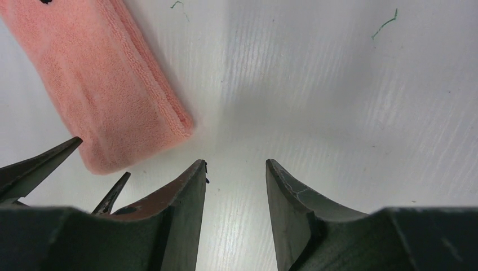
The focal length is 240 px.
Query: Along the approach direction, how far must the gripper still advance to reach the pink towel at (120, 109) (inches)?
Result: The pink towel at (120, 109) lies ahead of the gripper tips, along the gripper axis, by 2.8 in.
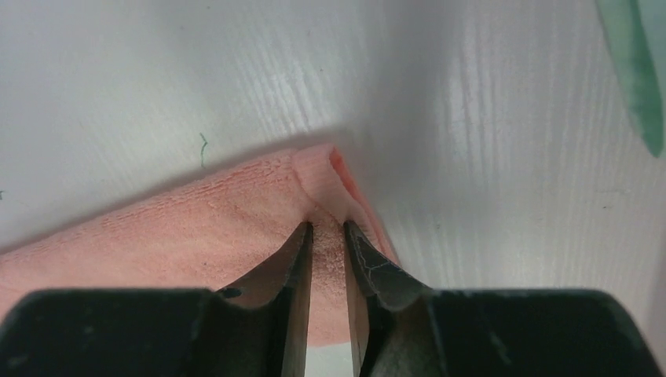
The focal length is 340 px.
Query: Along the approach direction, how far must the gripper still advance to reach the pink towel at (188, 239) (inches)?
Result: The pink towel at (188, 239) lies ahead of the gripper tips, along the gripper axis, by 0.3 in.
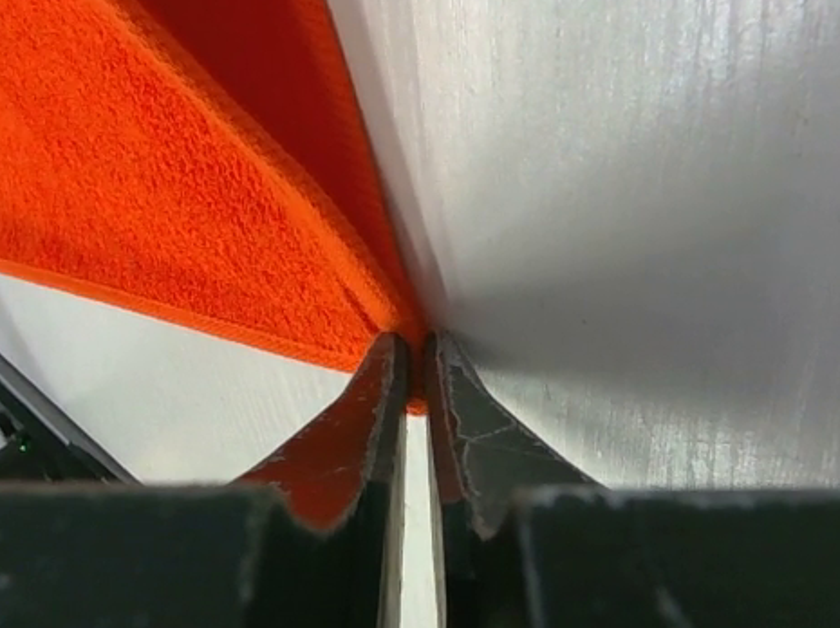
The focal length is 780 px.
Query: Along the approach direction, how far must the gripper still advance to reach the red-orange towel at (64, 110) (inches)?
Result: The red-orange towel at (64, 110) lies ahead of the gripper tips, along the gripper axis, by 2.9 in.
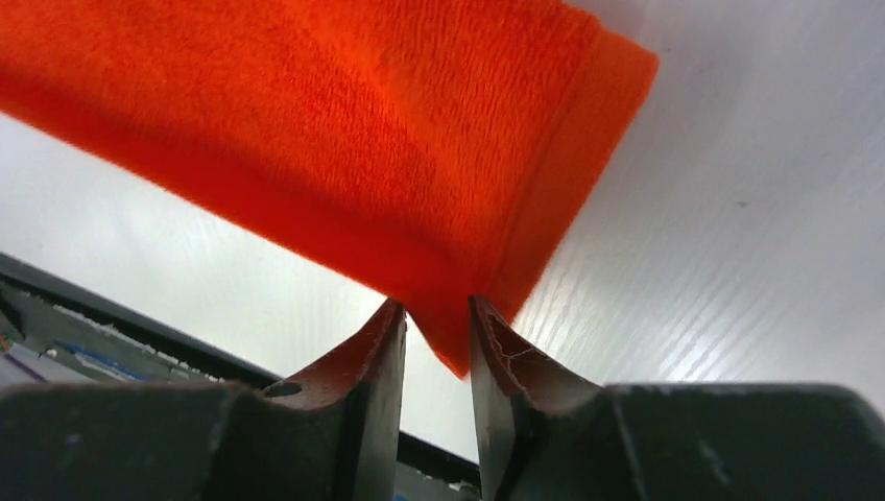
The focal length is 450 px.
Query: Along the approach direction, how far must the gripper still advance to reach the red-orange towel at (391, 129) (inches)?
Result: The red-orange towel at (391, 129) lies ahead of the gripper tips, along the gripper axis, by 1.3 in.
